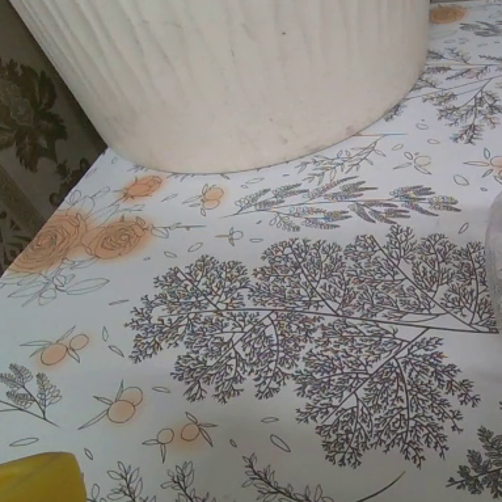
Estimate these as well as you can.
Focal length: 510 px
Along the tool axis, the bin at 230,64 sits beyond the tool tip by 17.3 cm.
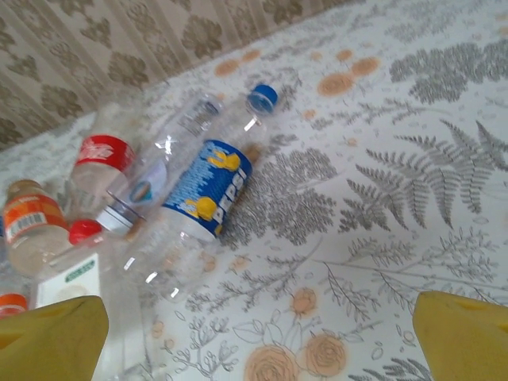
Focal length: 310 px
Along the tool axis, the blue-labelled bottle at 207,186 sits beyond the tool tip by 17.0 cm.
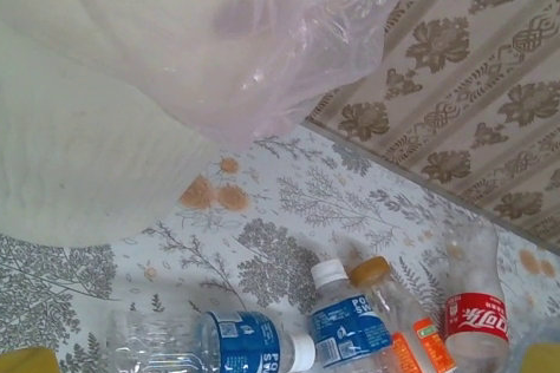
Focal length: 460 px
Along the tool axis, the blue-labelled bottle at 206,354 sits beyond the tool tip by 18.2 cm.
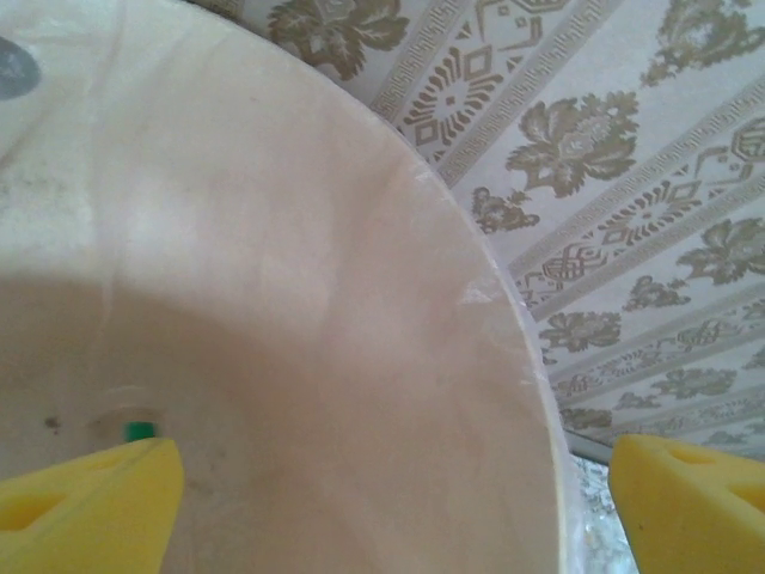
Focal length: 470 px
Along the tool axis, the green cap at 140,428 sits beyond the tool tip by 15.8 cm.
